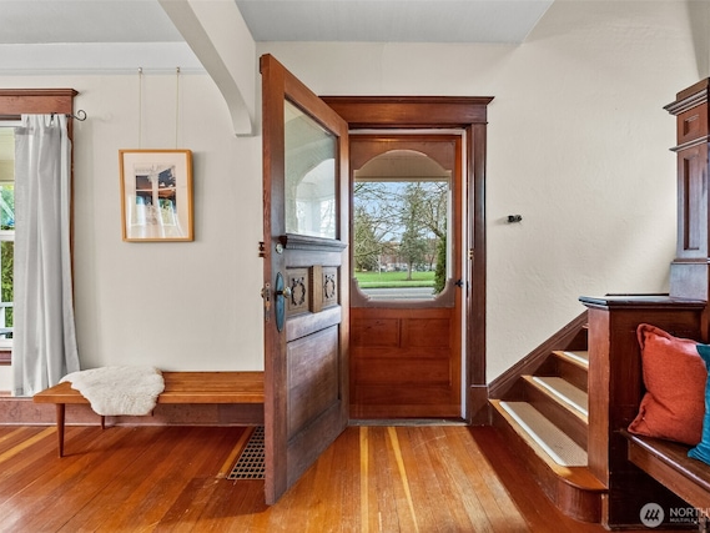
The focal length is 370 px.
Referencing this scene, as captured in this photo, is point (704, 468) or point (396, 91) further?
point (396, 91)

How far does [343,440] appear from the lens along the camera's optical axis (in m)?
2.39

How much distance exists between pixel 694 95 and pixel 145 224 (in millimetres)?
3084

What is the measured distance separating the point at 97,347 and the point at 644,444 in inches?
125

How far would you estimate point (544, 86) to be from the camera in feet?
8.47

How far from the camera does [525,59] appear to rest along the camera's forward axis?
2.58m

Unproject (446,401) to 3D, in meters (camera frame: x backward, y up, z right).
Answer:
(-2.75, -0.99, 0.67)

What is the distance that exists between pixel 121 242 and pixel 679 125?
3271mm

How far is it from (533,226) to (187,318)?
2.51 meters

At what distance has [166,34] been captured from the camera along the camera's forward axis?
2463 millimetres

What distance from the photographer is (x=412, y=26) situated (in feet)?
7.94

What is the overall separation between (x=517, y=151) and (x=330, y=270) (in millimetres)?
1540

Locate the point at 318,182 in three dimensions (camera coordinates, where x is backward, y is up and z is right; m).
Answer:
(-2.32, 0.52, -0.23)

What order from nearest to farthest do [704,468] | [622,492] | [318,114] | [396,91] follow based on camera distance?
[704,468] < [622,492] < [318,114] < [396,91]

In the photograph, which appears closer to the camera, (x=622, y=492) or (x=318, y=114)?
(x=622, y=492)

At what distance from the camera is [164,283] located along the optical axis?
2.63 m

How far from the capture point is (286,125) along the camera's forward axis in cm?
197

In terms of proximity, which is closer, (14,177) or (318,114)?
(318,114)

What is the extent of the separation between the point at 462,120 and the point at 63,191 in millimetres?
2765

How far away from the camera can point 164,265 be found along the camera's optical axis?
8.61ft

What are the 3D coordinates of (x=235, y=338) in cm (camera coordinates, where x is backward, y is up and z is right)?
(-264, -51, -85)

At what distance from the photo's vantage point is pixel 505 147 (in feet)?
8.51

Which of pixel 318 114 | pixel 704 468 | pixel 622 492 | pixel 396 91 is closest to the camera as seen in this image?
pixel 704 468
